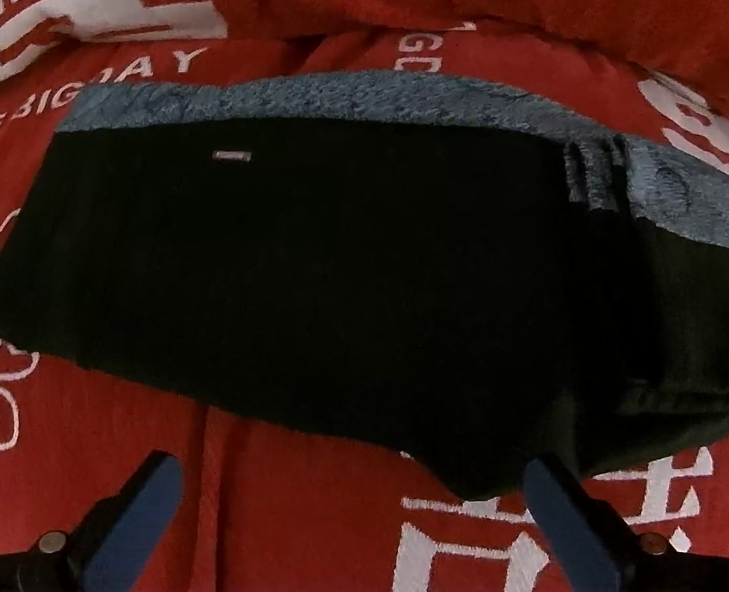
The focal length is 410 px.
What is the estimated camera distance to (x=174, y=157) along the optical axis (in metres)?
0.215

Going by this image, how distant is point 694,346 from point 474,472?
121 mm

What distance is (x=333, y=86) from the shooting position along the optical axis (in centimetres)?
20.6

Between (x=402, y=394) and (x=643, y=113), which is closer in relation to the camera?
(x=402, y=394)

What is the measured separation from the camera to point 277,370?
0.612 feet

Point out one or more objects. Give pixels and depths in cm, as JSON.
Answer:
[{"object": "red blanket", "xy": [322, 548], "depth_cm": 17.8}, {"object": "black pants", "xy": [315, 288], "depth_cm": 20.0}]

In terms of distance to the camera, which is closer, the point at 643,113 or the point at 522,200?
the point at 522,200

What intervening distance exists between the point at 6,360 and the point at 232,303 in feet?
0.572

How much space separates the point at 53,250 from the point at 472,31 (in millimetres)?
336

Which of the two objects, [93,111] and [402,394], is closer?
[402,394]

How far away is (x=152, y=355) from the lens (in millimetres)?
185

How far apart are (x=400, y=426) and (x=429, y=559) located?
7.2cm

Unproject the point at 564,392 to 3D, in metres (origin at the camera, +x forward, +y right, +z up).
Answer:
(0.163, 0.089, -0.041)

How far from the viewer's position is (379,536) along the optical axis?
0.577 ft

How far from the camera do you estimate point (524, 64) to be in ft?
0.855

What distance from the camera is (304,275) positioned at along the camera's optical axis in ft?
0.663

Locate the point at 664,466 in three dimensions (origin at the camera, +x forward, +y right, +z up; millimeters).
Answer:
(173, 172, -91)

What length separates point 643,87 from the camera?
10.32 inches
